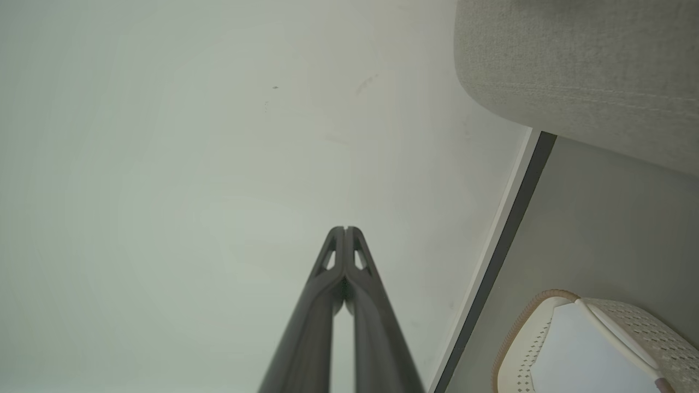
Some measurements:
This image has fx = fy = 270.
Query: What's the depth of the spot at (497, 144) in this frame?
Result: Looks like 560 mm.
Query: So which is further, the spot at (203, 243) or the spot at (387, 18)?
Result: I'd go with the spot at (203, 243).
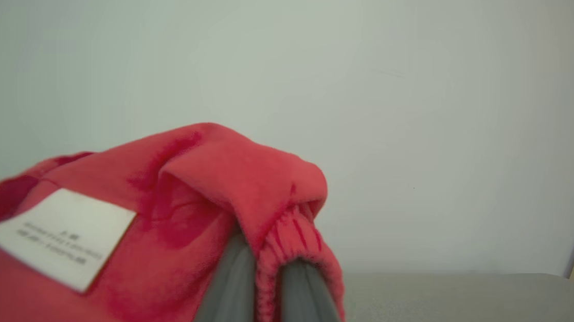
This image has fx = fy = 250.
Query: What's the depth of the spot at (519, 154) in this frame?
Result: Looks like 756 mm.
Query: So which is further, the spot at (81, 40) or the spot at (537, 161)?
Result: I'd go with the spot at (537, 161).
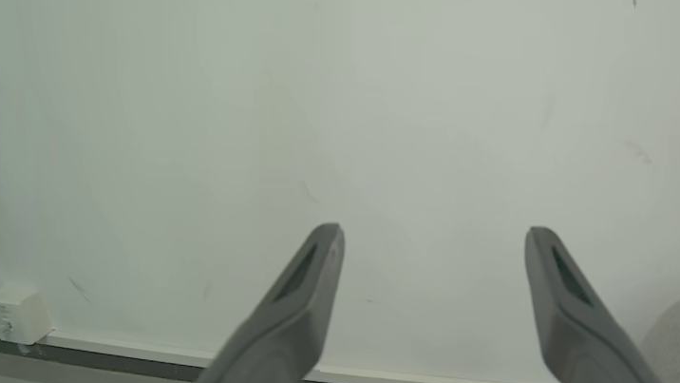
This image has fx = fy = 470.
Query: What's the depth of the spot at (182, 221) in this frame?
Result: Looks like 774 mm.
Query: So which is further, the spot at (535, 127) or the spot at (191, 327)?
Result: I'd go with the spot at (191, 327).
